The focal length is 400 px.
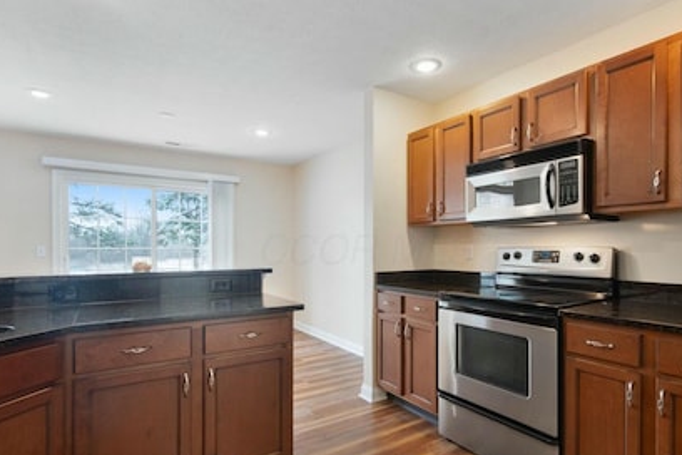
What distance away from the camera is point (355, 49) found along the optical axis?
260 centimetres

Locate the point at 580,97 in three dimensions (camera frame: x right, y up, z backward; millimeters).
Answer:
(1331, 707, -2145)

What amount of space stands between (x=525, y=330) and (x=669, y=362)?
601mm

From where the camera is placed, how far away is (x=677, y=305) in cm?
188

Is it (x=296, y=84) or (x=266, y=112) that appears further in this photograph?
(x=266, y=112)

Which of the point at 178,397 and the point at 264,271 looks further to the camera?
the point at 264,271

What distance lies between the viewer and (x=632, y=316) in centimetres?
162

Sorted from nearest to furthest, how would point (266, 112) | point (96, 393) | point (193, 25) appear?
1. point (96, 393)
2. point (193, 25)
3. point (266, 112)

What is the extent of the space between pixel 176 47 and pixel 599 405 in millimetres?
3073

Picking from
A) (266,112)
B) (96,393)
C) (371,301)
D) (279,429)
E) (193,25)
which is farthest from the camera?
(266,112)

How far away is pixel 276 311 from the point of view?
6.62ft

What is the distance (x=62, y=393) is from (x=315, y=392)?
2042 millimetres

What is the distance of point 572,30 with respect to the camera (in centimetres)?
232

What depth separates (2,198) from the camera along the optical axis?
445cm

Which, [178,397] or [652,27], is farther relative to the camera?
[652,27]

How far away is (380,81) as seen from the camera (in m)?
3.09

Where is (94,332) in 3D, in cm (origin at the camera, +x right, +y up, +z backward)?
(-98, -43, -164)

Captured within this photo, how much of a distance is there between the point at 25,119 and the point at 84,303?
3.05 meters

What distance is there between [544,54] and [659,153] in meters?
1.14

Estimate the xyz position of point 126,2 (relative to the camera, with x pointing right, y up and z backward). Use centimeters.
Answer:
(-108, 114, -217)

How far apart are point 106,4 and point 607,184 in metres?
2.77

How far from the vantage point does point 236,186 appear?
5.66 meters

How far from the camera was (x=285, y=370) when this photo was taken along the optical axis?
2036 mm
